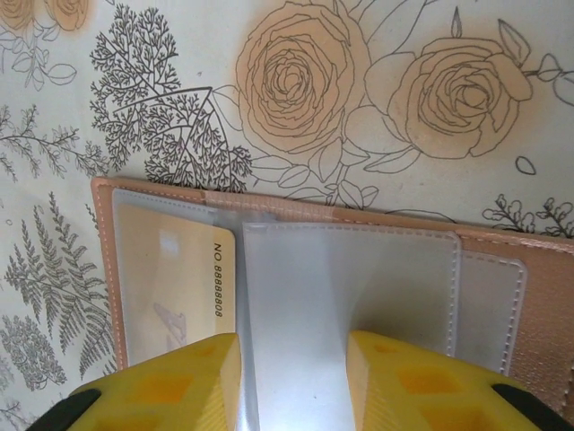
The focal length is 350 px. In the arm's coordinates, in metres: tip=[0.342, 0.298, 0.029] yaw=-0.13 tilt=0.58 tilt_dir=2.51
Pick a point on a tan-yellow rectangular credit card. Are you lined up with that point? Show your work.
Tan-yellow rectangular credit card: pixel (176, 260)
Where the gripper would land: (312, 331)
Offset right in the image ≈ -0.049 m
Offset up in the image ≈ 0.016 m
Image right, in the arm's axes = (cos(yaw), sin(yaw)) = (cos(-0.13), sin(-0.13)) = (0.992, -0.130)
Image up, in the arm's axes = (-sin(yaw), cos(yaw)) = (0.130, 0.992)
Move = offset right × image right + offset up × image up = -0.049 × (0.992, -0.130) + 0.016 × (0.130, 0.992) = (-0.047, 0.022) m
New position = tip + move = (0.342, 0.298) + (-0.047, 0.022) = (0.295, 0.320) m
Length of the move = √((-0.047)² + 0.022²) = 0.052 m
Lined up (within 0.02 m)? 0.052 ≥ 0.02, so no
